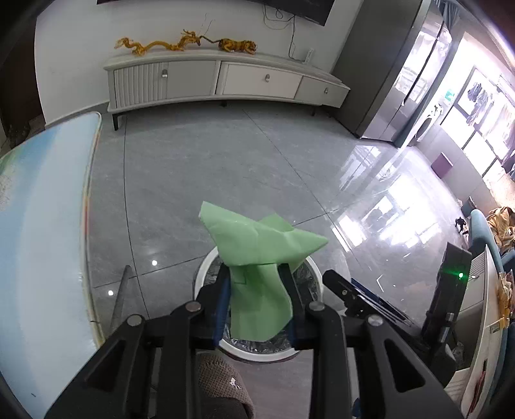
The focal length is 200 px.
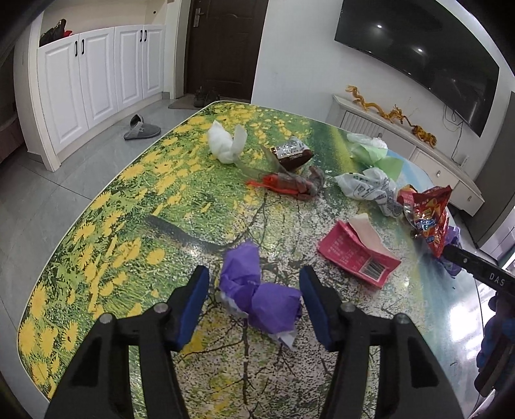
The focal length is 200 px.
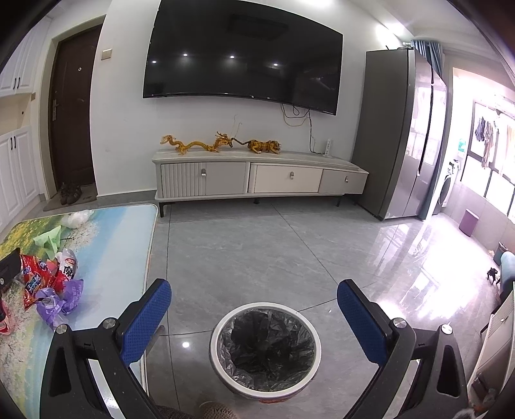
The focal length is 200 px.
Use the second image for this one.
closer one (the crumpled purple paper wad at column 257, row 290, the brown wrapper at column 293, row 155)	The crumpled purple paper wad
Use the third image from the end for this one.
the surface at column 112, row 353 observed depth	45 mm
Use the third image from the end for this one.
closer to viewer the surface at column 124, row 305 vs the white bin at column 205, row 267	The white bin at column 205, row 267
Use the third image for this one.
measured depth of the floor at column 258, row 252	1067 mm
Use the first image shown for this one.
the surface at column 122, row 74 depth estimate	610 mm
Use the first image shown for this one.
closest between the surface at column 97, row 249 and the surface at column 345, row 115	The surface at column 97, row 249
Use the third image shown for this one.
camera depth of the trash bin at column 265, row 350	452 mm
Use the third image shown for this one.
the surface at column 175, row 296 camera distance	743 mm
